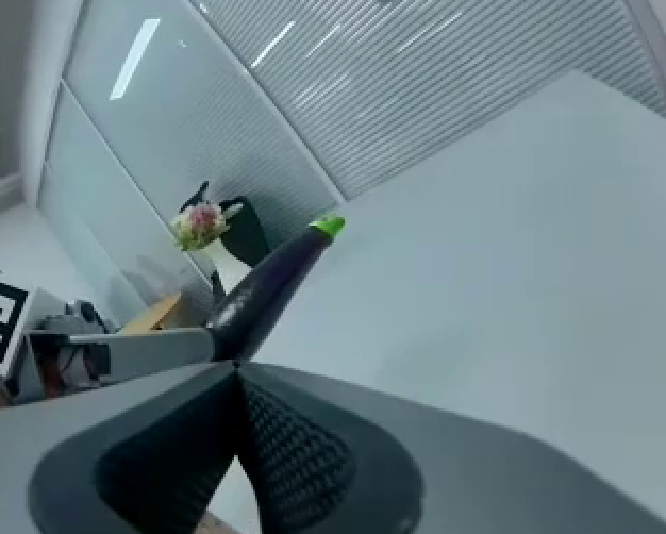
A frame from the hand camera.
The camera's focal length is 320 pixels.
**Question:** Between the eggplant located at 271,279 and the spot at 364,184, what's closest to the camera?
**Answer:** the eggplant located at 271,279

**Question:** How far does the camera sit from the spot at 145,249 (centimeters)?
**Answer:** 205 cm

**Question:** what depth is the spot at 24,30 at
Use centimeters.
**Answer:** 122 cm

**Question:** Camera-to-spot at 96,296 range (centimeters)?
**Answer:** 308 cm

